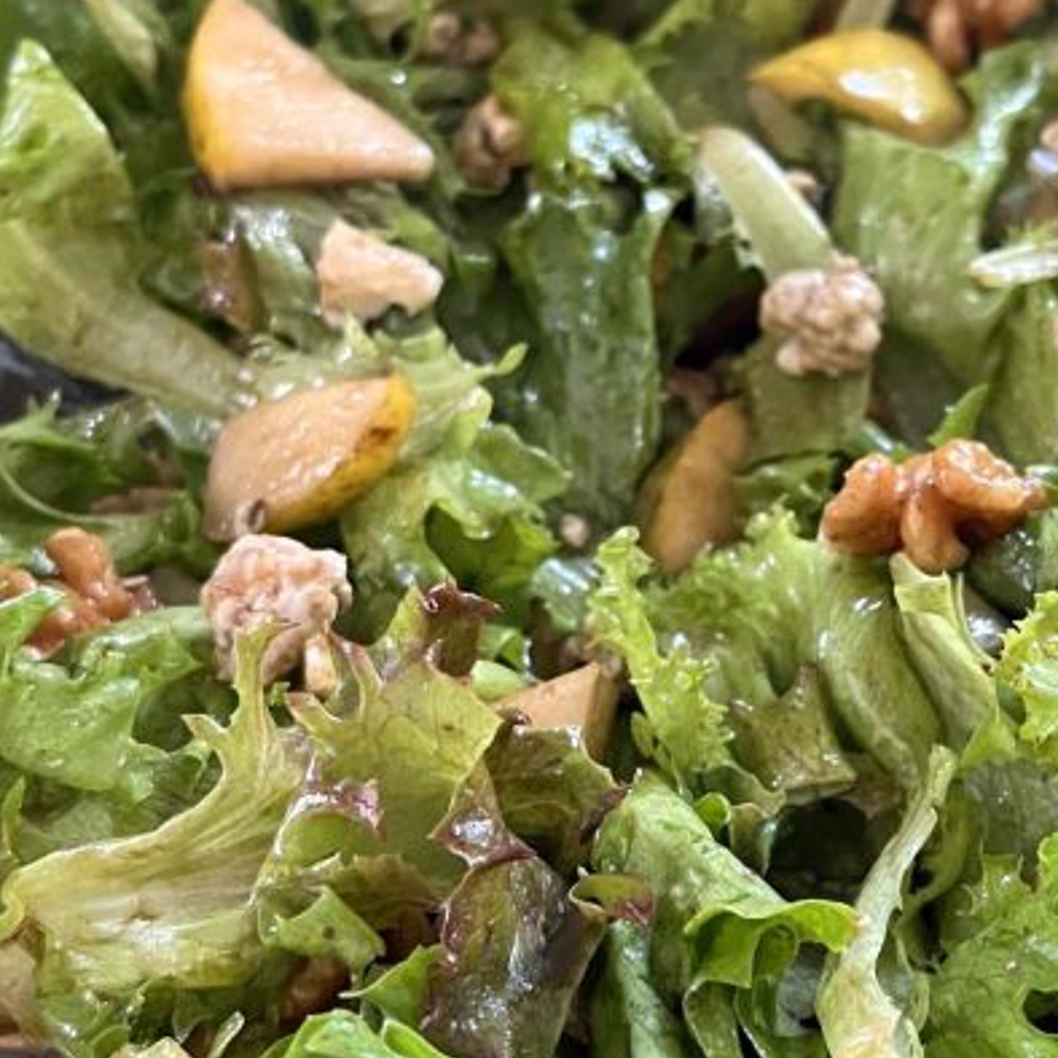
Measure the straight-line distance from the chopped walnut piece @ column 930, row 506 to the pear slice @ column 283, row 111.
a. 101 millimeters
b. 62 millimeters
a
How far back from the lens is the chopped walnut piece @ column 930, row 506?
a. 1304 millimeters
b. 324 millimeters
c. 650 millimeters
b
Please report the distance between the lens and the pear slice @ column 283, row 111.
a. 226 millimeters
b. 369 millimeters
b
